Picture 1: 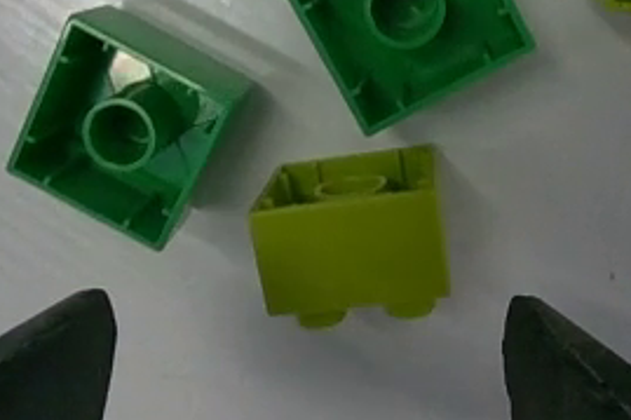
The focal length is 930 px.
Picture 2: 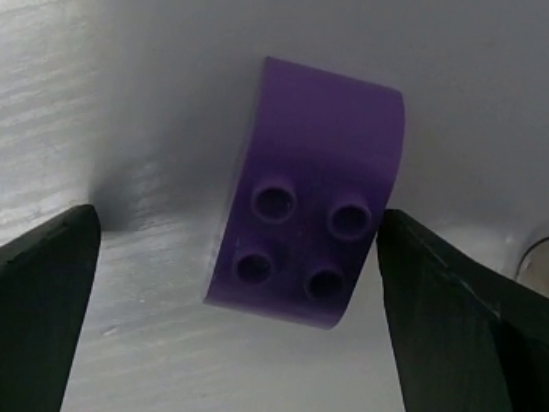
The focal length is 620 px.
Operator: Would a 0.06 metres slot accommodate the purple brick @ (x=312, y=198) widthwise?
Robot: yep
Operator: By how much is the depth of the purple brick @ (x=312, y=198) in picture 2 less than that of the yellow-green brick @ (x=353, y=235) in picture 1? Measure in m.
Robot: 0.029
